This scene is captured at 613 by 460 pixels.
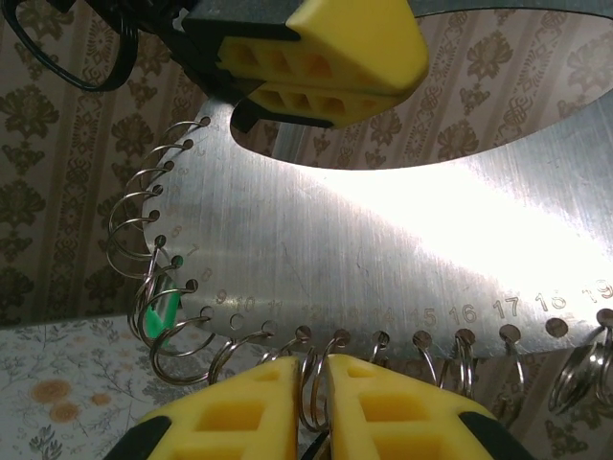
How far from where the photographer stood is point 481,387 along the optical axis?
0.556m

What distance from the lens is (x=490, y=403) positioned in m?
0.546

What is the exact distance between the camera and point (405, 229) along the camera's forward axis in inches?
3.79

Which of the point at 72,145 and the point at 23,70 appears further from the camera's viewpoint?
the point at 72,145

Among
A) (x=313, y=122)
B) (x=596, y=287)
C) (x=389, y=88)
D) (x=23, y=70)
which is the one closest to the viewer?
(x=596, y=287)

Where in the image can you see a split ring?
(312,370)

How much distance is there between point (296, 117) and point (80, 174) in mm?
571

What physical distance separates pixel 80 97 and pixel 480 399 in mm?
747

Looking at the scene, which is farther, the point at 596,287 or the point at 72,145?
the point at 72,145

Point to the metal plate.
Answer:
(383, 249)

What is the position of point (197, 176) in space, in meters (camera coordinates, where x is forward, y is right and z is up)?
(0.120, -0.036, 0.017)

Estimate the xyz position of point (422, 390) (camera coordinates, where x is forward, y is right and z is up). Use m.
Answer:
(0.071, 0.022, -0.031)

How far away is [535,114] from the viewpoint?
1.699 ft

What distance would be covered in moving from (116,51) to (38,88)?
0.395ft

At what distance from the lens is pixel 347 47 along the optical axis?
0.099 meters

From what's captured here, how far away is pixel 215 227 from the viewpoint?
0.113 metres

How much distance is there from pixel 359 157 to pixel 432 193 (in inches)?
25.60

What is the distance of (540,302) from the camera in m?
0.083

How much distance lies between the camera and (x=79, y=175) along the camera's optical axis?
0.585m
